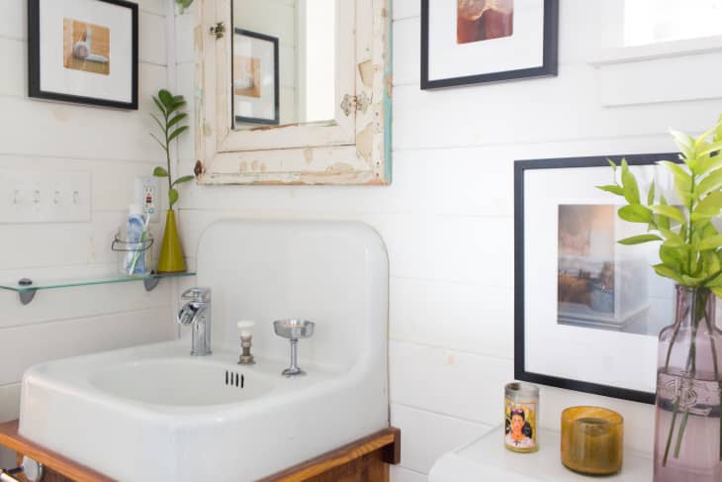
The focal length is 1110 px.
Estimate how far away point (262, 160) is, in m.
2.319
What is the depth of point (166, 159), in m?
2.558
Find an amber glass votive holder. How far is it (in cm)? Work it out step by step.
Position in the image: (592, 440)
Endpoints: (580, 407), (604, 474)
Size in pixels = √((604 - 580)² + (474 - 407)²) = 71 px
Real size ≈ 10.9 cm
Depth = focal length × real size / size in pixels = 1110 × 10.9 / 71 = 170.4 cm
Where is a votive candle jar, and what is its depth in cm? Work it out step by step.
Position in the image: (521, 417)
Endpoints: (520, 382), (521, 451)
Size in pixels = √((521 - 520)² + (451 - 382)²) = 69 px
Real size ≈ 11.1 cm
Depth = focal length × real size / size in pixels = 1110 × 11.1 / 69 = 178.6 cm
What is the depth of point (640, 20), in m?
1.856
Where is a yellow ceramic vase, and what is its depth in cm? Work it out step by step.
Position in the image: (171, 247)
Endpoints: (170, 209), (171, 272)
Size in pixels = √((171 - 170)² + (272 - 209)²) = 63 px
Real size ≈ 14.2 cm
Depth = focal length × real size / size in pixels = 1110 × 14.2 / 63 = 250.2 cm
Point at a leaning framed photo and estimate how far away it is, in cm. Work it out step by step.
Position in the image: (586, 278)
Endpoints: (574, 159), (597, 393)
Size in pixels = √((597 - 574)² + (393 - 159)²) = 235 px
Real size ≈ 38.8 cm
Depth = focal length × real size / size in pixels = 1110 × 38.8 / 235 = 183.3 cm
